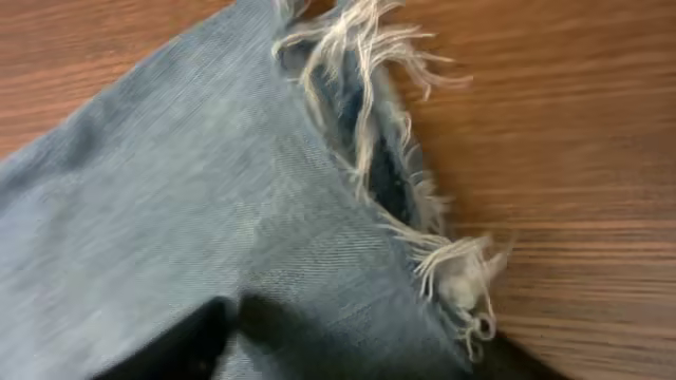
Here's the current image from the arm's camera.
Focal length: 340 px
Q: Estimate the camera's range to the frayed leg hem at pixel (449, 263). (Unit: mm)
A: 94 mm.
Q: Length of the straight line joining pixel (500, 184) and the frayed leg hem at pixel (449, 263), in mm?
A: 28 mm.
Q: From the camera's point of view, which is nearer: pixel (500, 184) or pixel (96, 114)?
A: Pixel (500, 184).
Q: Pixel (218, 194) and pixel (481, 353): which is further from the camera?
A: Pixel (218, 194).
Q: From this vantage point, how far off is pixel (496, 278), in mm?
A: 97 mm.
Q: How far is pixel (496, 278) away from pixel (218, 194), in mm?
A: 90 mm.
Q: depth from camera for pixel (450, 75)
(Unit: mm)
A: 104 mm.
Q: How far into the scene is pixel (369, 334), counting from the camera, in mm?
A: 98 mm.
